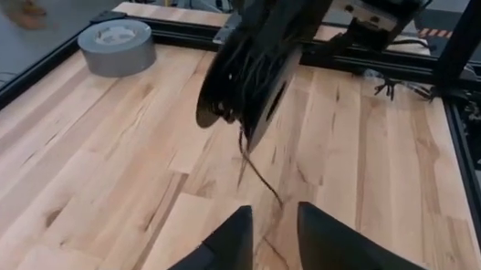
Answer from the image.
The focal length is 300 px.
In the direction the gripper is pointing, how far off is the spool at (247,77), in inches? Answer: 2.7 inches
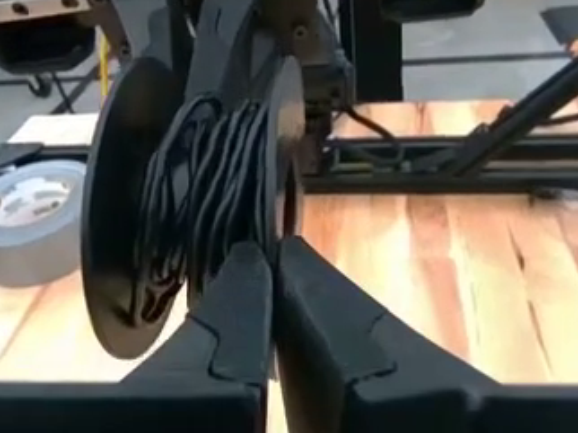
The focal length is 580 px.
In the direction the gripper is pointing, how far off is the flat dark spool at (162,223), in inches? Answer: 0.4 inches
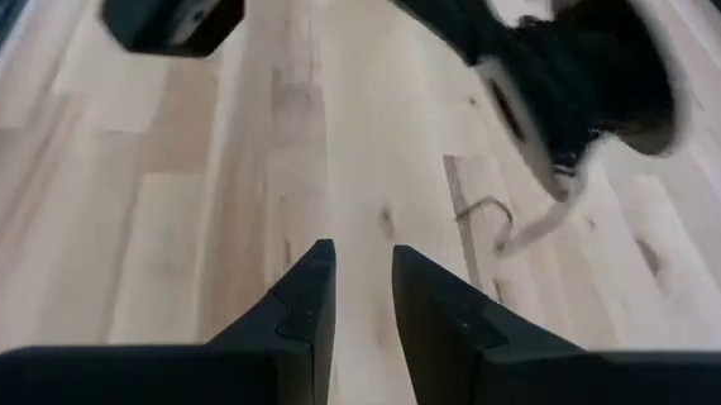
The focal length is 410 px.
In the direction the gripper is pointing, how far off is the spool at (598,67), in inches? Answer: 1.2 inches
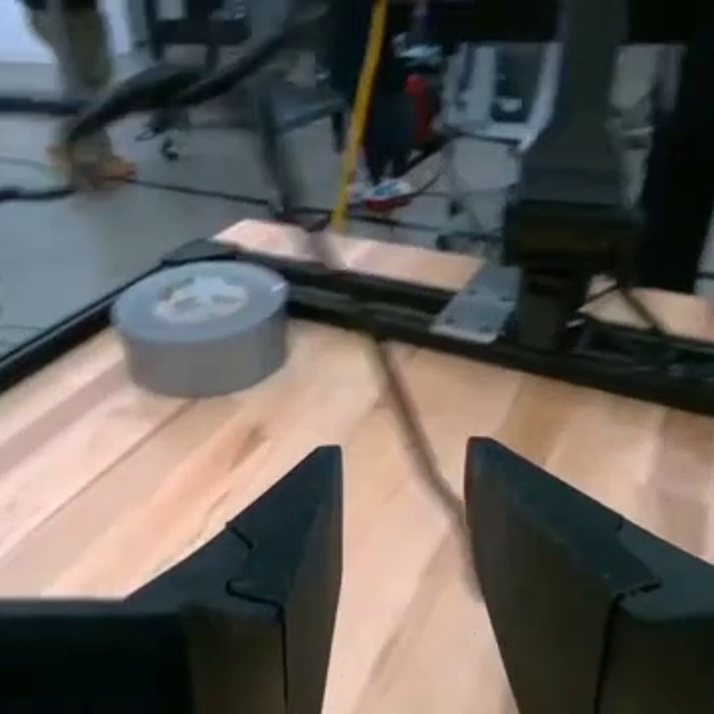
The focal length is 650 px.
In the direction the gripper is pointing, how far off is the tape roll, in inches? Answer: 14.2 inches
